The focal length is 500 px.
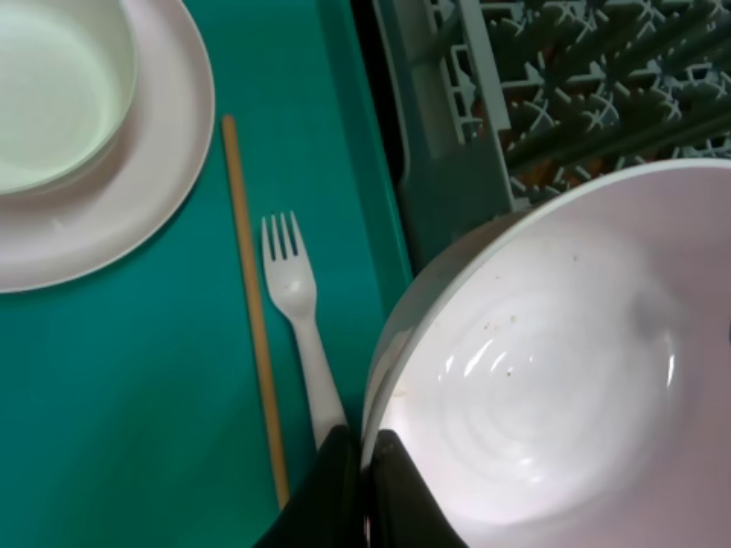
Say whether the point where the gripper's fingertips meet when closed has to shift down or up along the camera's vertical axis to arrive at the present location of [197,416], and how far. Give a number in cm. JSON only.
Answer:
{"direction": "down", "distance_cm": 3.7}

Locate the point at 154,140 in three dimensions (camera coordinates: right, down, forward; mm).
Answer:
(-106, -67, 247)

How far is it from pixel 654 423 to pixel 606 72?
27.5cm

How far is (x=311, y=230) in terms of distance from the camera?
10.79 inches

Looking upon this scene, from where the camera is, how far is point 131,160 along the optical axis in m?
0.245

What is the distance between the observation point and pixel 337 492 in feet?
0.220

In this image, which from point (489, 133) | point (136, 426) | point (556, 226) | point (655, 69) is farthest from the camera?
point (655, 69)

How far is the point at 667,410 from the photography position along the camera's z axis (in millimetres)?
138

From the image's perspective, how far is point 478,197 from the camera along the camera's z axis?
219 mm

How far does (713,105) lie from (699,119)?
0.062ft

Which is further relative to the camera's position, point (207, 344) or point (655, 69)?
point (655, 69)

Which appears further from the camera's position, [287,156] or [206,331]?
[287,156]

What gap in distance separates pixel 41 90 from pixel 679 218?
0.270 metres

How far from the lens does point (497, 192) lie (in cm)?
20.7

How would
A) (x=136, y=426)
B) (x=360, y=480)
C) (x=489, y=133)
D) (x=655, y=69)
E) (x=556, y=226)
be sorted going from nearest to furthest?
(x=360, y=480), (x=556, y=226), (x=489, y=133), (x=136, y=426), (x=655, y=69)

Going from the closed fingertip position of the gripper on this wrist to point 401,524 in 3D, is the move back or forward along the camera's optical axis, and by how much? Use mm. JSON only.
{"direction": "back", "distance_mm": 36}

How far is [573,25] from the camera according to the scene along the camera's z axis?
320 mm

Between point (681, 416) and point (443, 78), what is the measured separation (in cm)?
17.4

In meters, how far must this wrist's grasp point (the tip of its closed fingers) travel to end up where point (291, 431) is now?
0.174

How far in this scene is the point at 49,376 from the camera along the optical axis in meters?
0.228

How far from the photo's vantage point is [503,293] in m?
0.125

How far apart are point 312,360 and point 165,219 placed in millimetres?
100

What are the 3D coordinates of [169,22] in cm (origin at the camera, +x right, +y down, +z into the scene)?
(-9.7, -12.5, 24.4)

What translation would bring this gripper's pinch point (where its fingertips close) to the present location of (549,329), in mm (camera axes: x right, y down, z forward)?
(50, -19, 36)

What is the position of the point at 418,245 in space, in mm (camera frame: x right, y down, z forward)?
(29, -15, 274)

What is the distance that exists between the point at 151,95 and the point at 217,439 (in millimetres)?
176

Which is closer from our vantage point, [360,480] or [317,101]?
[360,480]
